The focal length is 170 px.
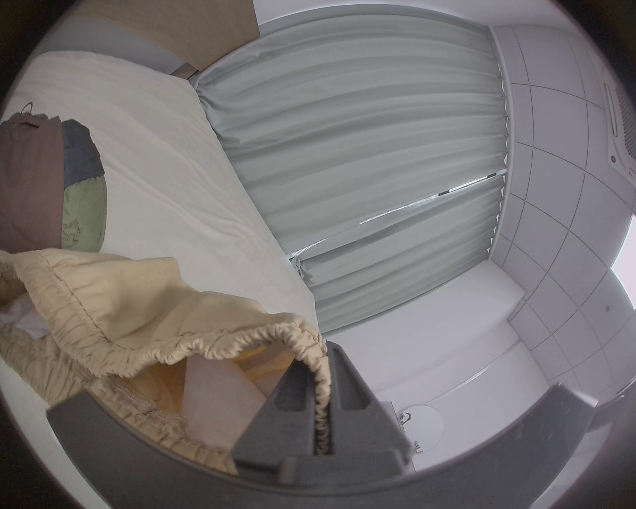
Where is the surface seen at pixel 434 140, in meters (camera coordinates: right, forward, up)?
(0.882, 0.993, 0.866)

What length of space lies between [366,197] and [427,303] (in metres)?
1.706

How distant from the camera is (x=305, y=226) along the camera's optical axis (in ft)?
4.247

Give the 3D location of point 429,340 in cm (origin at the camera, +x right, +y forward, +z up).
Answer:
(135.9, 173.3, -104.7)

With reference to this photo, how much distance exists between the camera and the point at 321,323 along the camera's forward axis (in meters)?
1.978

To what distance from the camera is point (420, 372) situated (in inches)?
63.17

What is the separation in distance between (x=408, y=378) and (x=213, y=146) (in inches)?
108.75

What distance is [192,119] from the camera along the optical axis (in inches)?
22.06

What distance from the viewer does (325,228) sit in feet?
4.350

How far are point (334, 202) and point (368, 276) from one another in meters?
0.866

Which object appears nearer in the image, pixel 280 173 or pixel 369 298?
pixel 280 173

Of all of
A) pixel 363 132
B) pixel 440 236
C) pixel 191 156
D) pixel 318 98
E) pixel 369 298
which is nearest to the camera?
pixel 191 156

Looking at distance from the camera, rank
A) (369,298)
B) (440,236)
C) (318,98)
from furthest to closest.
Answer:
(369,298), (440,236), (318,98)

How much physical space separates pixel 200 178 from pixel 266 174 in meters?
0.545

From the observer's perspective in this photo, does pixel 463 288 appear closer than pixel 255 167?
No

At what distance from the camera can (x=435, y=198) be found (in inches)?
51.96

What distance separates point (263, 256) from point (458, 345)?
235.6 centimetres

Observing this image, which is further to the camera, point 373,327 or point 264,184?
point 373,327

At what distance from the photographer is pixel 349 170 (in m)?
1.081

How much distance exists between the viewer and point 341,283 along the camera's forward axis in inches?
67.22

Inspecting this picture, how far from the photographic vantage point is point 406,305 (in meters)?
2.083

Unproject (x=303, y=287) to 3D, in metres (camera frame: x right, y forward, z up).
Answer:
(-0.126, 1.471, -0.285)

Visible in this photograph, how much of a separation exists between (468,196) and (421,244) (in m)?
0.715
